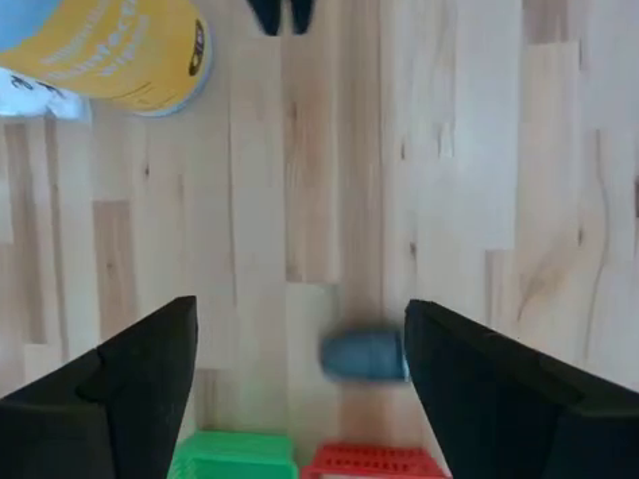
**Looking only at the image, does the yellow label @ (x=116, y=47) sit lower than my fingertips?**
No.

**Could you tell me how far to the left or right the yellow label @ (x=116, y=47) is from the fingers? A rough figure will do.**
Around 9 cm left.

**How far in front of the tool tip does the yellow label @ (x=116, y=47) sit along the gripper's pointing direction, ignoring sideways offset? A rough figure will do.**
16 cm or so.

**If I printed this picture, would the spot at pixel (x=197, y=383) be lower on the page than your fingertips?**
Yes.

